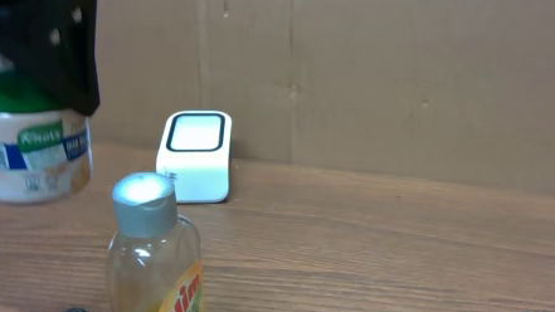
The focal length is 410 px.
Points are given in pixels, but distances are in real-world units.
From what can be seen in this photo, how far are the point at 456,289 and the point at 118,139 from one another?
1.985 feet

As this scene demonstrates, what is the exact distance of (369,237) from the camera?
0.46 meters

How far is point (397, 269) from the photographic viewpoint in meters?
0.40

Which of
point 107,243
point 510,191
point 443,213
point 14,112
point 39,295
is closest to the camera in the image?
point 14,112

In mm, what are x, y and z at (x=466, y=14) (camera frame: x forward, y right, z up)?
(513, 242, 181)

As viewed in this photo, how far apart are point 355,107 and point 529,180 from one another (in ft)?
0.89

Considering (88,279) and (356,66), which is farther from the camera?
(356,66)

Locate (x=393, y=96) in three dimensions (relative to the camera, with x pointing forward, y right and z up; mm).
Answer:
(575, 165, 85)

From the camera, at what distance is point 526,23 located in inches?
19.49

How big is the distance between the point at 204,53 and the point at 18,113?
1.428 feet

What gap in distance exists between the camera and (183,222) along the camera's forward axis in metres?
0.24

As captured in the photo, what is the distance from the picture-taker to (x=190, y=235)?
0.775 feet

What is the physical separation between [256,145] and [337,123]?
13.9 centimetres

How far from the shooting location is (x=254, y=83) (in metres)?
0.63

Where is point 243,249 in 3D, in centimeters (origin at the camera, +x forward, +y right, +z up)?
(43.7, -3.6, -10.1)

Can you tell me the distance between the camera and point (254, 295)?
1.215 feet

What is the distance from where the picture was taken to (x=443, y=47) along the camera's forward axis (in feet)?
1.75

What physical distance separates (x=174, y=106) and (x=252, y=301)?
16.25 inches

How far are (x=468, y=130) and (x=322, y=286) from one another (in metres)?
0.33

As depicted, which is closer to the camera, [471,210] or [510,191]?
[471,210]

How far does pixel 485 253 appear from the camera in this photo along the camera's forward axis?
1.382 ft

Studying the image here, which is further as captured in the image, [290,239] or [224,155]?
[224,155]

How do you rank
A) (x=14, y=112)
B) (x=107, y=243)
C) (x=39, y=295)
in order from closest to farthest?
(x=14, y=112), (x=39, y=295), (x=107, y=243)
